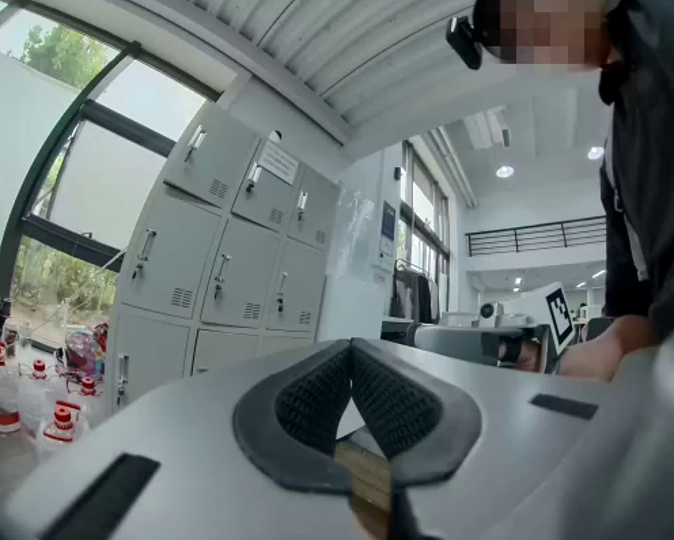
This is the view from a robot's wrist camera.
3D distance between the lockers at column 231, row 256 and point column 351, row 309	77 centimeters
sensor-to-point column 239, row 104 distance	118 centimeters
